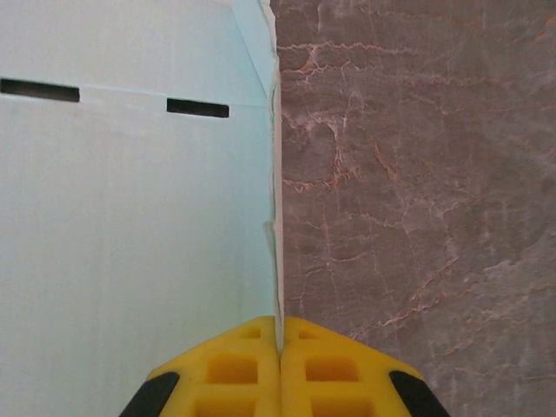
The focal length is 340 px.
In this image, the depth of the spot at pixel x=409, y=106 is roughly 0.16m.
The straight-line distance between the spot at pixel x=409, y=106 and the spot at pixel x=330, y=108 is 0.04m.
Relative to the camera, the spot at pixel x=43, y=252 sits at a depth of 0.10m.
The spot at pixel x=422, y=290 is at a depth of 0.16m.
